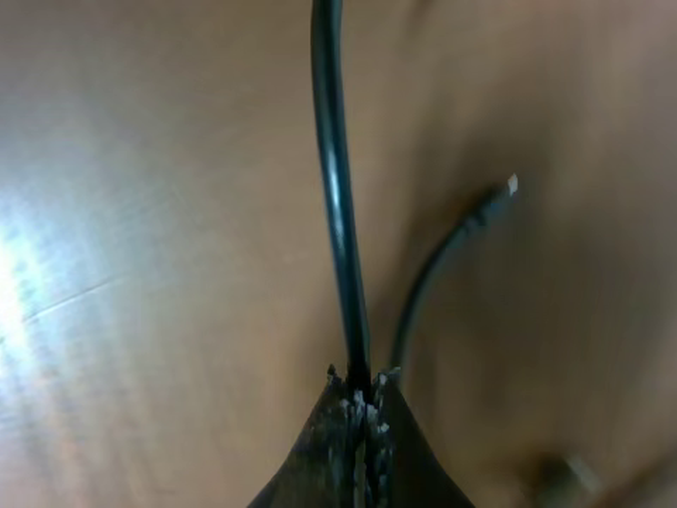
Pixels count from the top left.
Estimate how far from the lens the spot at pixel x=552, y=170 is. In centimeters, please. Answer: 18.2 centimeters
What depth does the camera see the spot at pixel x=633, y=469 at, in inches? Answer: 8.5 inches
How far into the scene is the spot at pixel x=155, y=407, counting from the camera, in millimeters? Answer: 153 millimeters
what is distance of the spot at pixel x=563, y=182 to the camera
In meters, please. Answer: 0.184 meters
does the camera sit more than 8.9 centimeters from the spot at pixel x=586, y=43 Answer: yes
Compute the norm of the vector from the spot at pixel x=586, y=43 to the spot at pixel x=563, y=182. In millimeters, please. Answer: 56 millimeters
